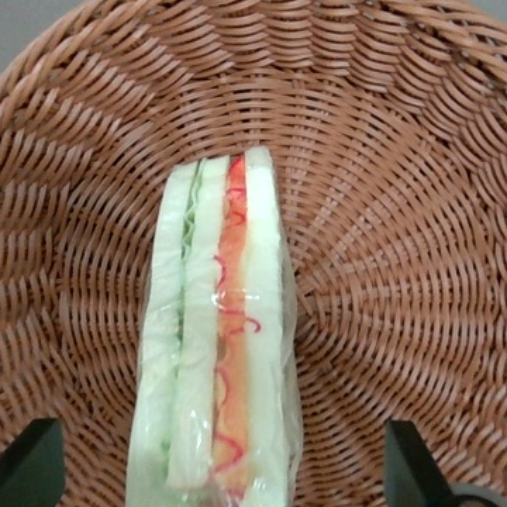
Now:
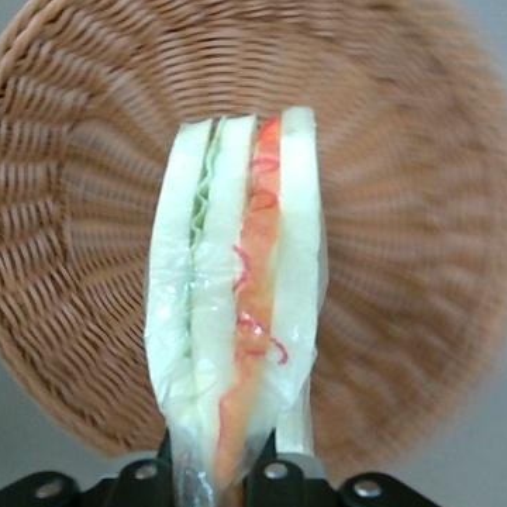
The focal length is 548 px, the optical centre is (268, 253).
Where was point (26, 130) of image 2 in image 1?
[20, 192]
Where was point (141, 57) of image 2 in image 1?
[160, 108]
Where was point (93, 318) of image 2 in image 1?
[92, 414]
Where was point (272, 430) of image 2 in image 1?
moved
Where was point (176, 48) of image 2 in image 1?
[203, 100]
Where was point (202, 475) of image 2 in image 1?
moved
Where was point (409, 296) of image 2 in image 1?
[467, 385]
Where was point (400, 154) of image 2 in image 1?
[458, 223]
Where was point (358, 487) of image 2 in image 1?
on the gripper
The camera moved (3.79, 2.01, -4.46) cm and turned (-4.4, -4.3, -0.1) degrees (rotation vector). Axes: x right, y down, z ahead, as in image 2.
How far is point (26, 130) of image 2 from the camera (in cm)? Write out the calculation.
In image 1: (20, 192)
Lens distortion: small
With the camera's turn undone = (20, 192) rotated by (4.4, 4.3, 0.1) degrees = (66, 151)
Parallax in x = 66 - 26 = 40 px
Pixels from centre = 66 - 268 = -202 px
Depth = (focal length × move right - pixels from centre × move ahead) / parallax = (548 × 3.79 - (-202) × (-4.46)) / 40 = (2076.92 - 900.92) / 40 = 1176 / 40 = 29.4 cm
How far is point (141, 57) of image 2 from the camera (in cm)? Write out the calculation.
In image 1: (160, 108)
Lens distortion: small
With the camera's turn undone = (160, 108) rotated by (4.4, 4.3, 0.1) degrees = (200, 64)
Parallax in x = 200 - 141 = 59 px
Pixels from centre = 200 - 268 = -68 px
Depth = (focal length × move right - pixels from centre × move ahead) / parallax = (548 × 3.79 - (-68) × (-4.46)) / 59 = (2076.92 - 303.28) / 59 = 1773.64 / 59 = 30.1 cm
